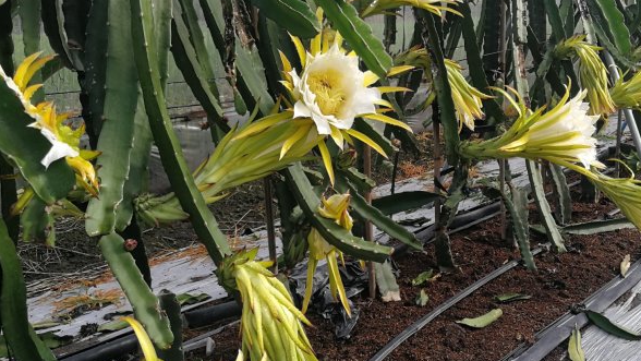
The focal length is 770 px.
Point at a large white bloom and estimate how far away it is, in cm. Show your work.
Location: (546, 135)
Edge pixels: (461, 145), (594, 130)
Size in the image = √((594 - 461)² + (145 - 130)²) = 134 px
True size ≈ 25.3 cm
Distance from the camera = focal length × true size / size in the image = 770 × 25.3 / 134 = 145.4 cm
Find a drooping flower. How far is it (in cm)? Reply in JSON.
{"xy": [276, 337], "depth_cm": 100.0}
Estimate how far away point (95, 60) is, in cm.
103.1
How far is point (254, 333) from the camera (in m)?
0.993
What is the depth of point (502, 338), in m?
2.000
